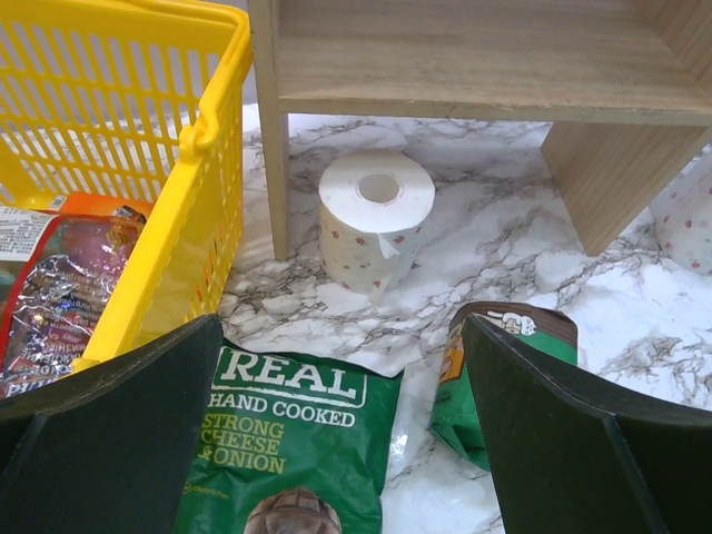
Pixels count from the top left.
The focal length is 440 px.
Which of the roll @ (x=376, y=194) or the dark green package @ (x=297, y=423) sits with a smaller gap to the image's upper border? the roll
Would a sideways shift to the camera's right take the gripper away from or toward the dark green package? away from
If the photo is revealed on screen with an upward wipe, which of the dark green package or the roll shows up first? the dark green package
